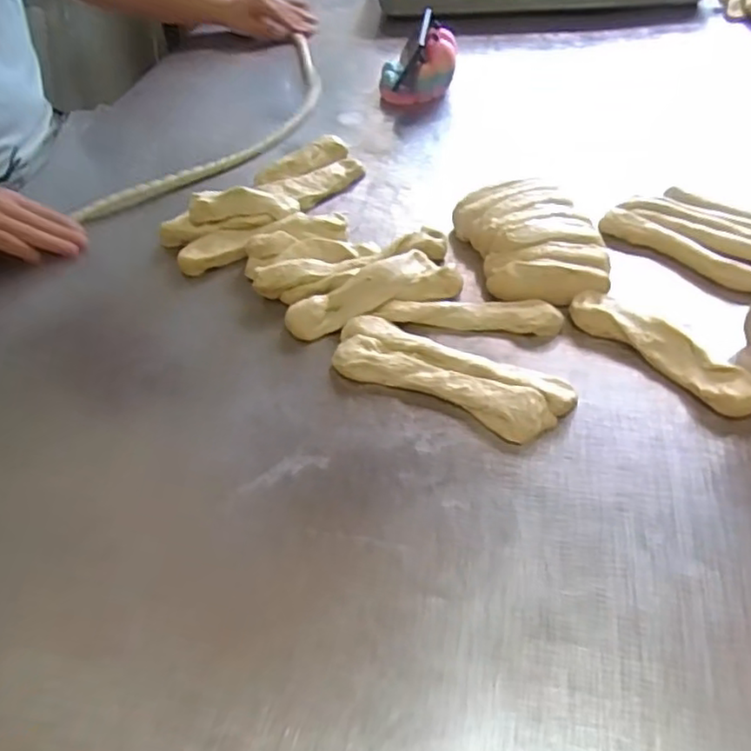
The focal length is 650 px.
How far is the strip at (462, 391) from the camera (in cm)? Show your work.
Endpoints: (333, 353), (554, 426)
True size ≈ 19.0 cm
Size in pixels = √((554 - 333)² + (426 - 353)²) = 233 px
Depth = focal length · true size / size in pixels = 650 · 19.0 / 233 = 53.0 cm
